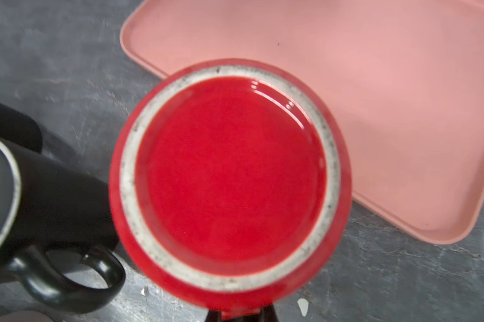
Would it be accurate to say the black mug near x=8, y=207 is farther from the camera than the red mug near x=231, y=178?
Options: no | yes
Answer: yes
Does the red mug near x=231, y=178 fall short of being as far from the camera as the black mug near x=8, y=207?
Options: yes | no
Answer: yes
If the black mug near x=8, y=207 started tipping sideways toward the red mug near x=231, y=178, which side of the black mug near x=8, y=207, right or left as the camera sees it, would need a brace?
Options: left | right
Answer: right
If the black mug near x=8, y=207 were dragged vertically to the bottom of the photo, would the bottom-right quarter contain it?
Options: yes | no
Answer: no
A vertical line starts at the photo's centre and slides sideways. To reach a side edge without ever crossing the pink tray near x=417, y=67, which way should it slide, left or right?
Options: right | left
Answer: left
